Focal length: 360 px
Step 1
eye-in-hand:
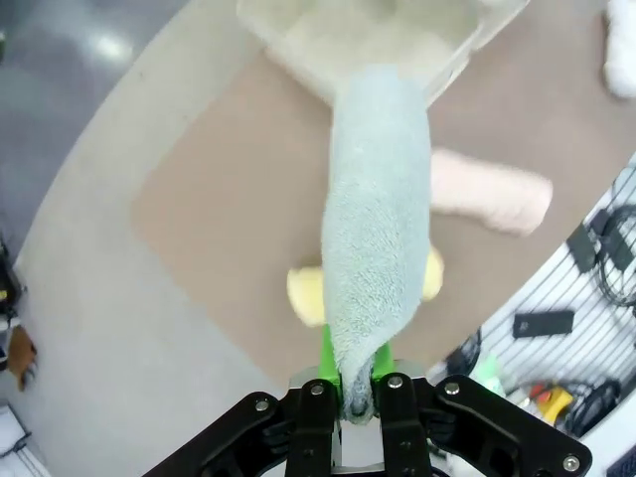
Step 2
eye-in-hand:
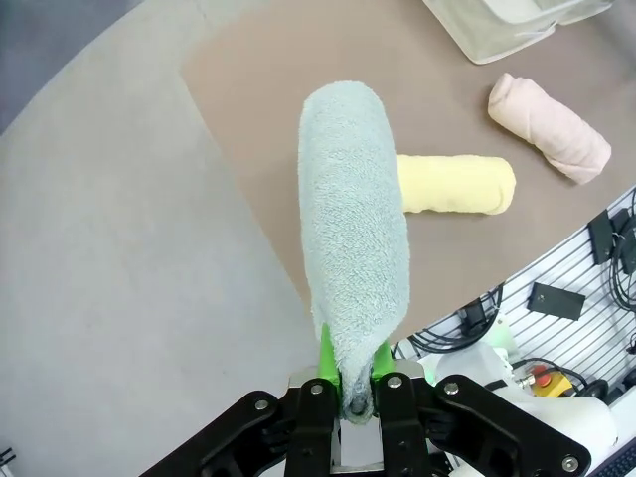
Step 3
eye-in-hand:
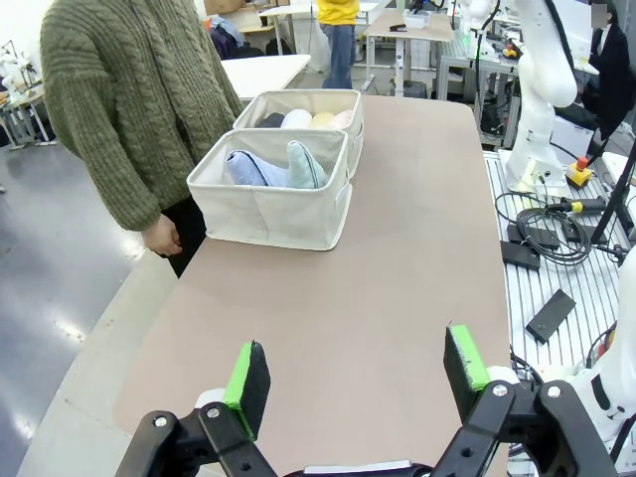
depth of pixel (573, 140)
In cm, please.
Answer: approximately 192.3 cm
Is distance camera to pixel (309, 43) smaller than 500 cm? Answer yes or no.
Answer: yes
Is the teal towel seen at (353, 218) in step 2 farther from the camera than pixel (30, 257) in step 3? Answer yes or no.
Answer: no
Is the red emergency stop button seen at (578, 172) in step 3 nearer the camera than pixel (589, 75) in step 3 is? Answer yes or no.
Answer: yes
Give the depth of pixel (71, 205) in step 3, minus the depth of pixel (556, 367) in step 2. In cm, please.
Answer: 197.3 cm
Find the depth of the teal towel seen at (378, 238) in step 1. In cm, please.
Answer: approximately 13.9 cm
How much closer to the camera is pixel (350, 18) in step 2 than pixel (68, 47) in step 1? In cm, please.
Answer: 115.8 cm
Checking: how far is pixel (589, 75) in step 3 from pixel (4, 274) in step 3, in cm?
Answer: approximately 465.8 cm
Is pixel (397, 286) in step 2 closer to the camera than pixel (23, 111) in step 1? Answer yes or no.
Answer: yes
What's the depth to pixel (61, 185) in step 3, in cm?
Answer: approximately 285.9 cm
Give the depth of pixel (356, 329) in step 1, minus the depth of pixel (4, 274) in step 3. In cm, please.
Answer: -192.8 cm
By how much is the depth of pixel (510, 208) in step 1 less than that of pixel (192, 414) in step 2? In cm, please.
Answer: 111.6 cm
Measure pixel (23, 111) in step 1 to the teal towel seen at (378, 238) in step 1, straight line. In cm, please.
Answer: approximately 276.0 cm
